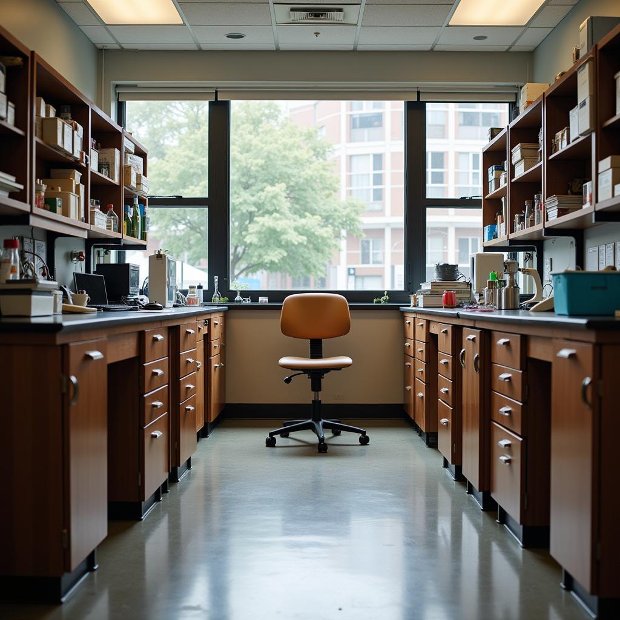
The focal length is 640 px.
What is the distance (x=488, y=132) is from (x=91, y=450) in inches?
163

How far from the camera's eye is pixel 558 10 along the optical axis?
176 inches

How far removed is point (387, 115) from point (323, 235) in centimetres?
119

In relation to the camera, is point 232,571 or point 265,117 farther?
point 265,117

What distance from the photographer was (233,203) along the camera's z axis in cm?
564

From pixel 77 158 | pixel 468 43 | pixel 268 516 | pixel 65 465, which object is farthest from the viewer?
pixel 468 43

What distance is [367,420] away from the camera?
5340 mm

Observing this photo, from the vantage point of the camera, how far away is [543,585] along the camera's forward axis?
82.9 inches

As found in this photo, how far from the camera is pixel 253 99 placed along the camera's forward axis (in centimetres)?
542

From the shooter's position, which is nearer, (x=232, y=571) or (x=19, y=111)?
(x=232, y=571)

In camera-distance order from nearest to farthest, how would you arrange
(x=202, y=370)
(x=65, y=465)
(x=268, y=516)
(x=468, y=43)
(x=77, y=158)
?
1. (x=65, y=465)
2. (x=268, y=516)
3. (x=77, y=158)
4. (x=202, y=370)
5. (x=468, y=43)

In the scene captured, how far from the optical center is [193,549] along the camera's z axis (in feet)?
7.97

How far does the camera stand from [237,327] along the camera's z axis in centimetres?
540

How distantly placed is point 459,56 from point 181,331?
11.6 ft

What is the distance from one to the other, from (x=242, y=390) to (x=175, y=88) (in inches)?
103

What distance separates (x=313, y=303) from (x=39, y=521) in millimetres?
3015

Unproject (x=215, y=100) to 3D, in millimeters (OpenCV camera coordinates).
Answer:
(-811, -1789, 5465)

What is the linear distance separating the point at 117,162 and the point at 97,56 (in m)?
1.57

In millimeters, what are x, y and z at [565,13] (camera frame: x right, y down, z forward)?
(1798, -2092, 4500)

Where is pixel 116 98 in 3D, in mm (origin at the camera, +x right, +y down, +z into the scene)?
(-1642, -1791, 5422)

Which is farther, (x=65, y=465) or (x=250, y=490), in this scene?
(x=250, y=490)

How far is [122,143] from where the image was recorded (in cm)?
435

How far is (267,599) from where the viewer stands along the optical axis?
6.50 feet
